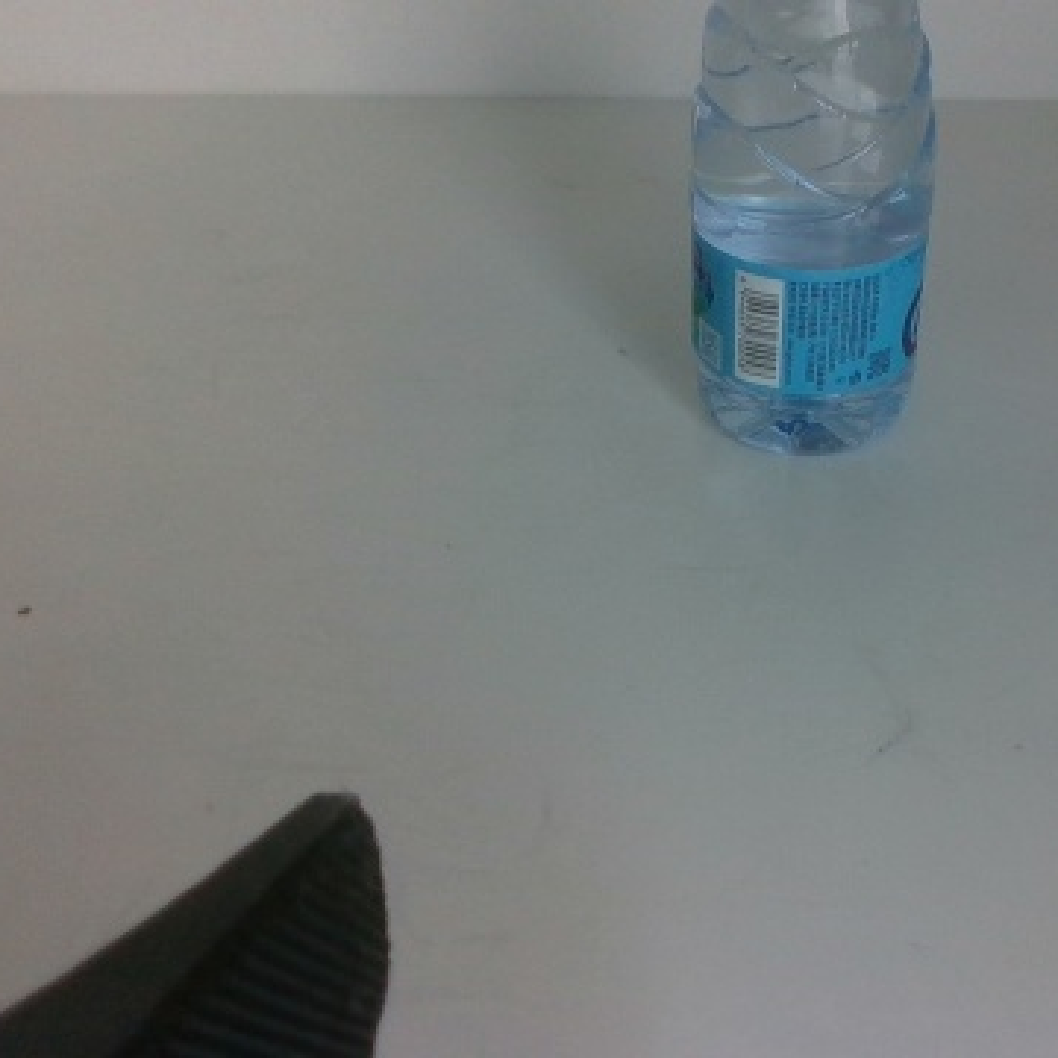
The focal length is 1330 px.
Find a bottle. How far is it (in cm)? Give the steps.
Location: (815, 116)
Edge pixels: (695, 226), (927, 226)
Span in the image = 927 - 695 = 232 px
True span ≈ 6.0 cm
Depth = focal length * true span / span in the image = 1330 * 6.0 / 232 = 34.4 cm
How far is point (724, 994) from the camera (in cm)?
23.8
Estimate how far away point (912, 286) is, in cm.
35.2
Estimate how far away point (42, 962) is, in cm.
24.5
